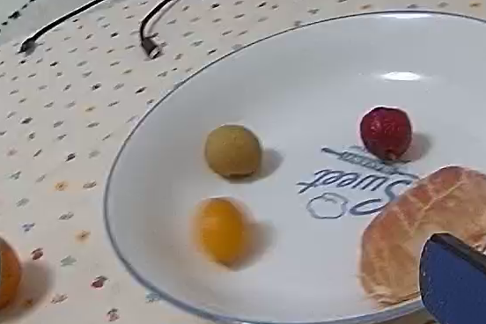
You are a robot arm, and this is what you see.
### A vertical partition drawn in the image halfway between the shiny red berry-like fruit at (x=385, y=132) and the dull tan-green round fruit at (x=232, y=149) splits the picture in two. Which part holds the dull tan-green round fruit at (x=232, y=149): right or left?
Left

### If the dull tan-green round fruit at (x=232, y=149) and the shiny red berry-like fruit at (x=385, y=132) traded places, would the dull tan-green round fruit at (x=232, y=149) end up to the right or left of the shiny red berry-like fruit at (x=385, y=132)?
Right

